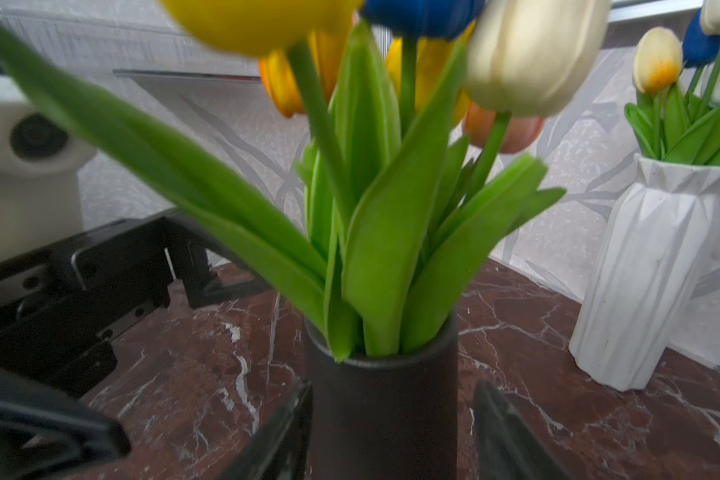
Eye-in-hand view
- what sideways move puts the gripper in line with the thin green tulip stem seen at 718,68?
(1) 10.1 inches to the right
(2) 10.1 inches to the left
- 1
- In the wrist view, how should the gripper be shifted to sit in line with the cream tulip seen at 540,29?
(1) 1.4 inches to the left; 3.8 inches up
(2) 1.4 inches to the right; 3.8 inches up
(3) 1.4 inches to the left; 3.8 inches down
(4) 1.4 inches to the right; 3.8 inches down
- 2
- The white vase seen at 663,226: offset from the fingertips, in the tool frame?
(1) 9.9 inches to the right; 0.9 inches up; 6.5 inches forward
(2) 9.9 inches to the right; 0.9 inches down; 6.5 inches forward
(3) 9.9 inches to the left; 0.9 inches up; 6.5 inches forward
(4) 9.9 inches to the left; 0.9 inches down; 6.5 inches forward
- 2
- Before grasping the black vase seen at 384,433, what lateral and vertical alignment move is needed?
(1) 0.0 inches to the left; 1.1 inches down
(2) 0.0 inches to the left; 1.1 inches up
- 1
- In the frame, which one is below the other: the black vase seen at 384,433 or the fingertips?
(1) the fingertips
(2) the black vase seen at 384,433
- 2
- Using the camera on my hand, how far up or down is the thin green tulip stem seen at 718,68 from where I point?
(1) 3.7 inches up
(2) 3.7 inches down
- 1
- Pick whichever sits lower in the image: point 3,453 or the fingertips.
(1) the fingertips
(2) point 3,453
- 2
